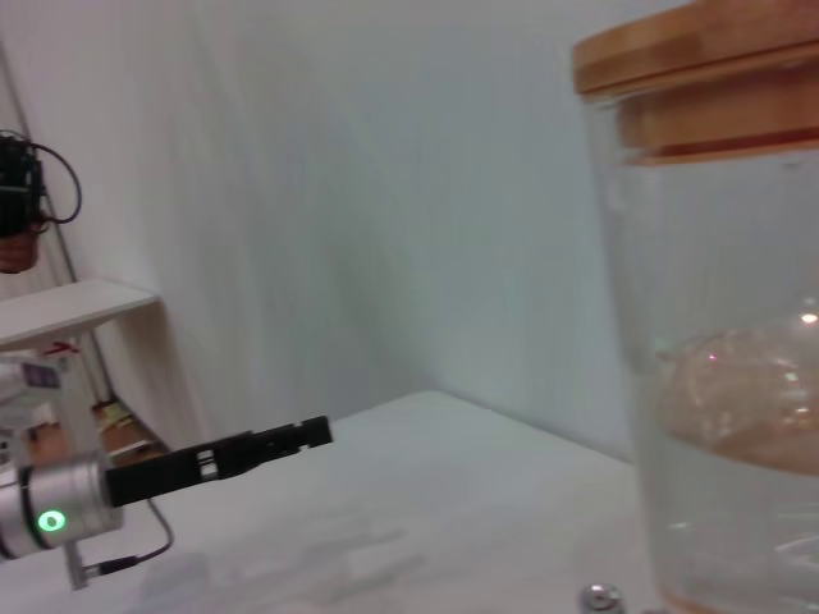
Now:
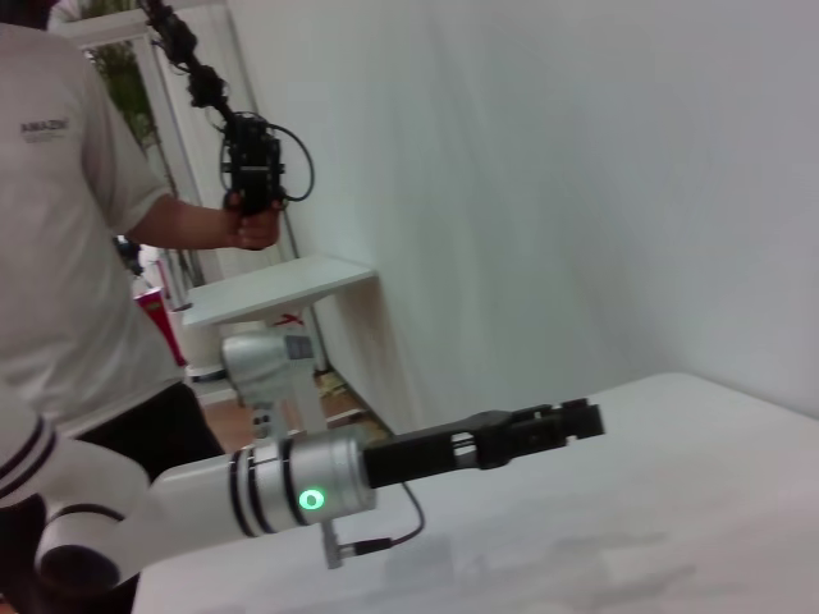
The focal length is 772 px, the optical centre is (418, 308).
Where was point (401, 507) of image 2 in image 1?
[161, 529]
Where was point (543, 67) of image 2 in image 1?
[309, 106]
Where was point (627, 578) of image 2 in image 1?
[364, 572]
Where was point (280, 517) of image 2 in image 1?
[21, 542]
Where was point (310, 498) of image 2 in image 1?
[50, 519]
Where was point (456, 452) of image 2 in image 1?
[202, 469]
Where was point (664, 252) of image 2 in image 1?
[416, 280]
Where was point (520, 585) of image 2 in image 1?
[268, 588]
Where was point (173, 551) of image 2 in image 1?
out of view
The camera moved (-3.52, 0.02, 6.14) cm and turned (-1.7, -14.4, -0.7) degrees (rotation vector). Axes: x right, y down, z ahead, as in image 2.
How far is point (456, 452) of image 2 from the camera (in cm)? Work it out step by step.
In image 1: (202, 469)
Lens distortion: small
Corrected for the turn = (202, 469) rotated by (1.7, 14.4, 0.7) degrees = (400, 438)
Parallax in x = 400 − 456 = -56 px
Pixels from centre = 400 − 418 = -18 px
Depth = (focal length × move right − pixels from centre × move ahead) / parallax = (772 × (-3.52) − (-18) × 6.14) / (-56) = (-2717.44 − (-110.52)) / (-56) = -2606.92 / (-56) = 46.6 cm
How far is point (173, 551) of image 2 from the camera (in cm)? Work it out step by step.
In image 1: out of view, so can't triangulate
Depth by eye ≈ 47.4 cm
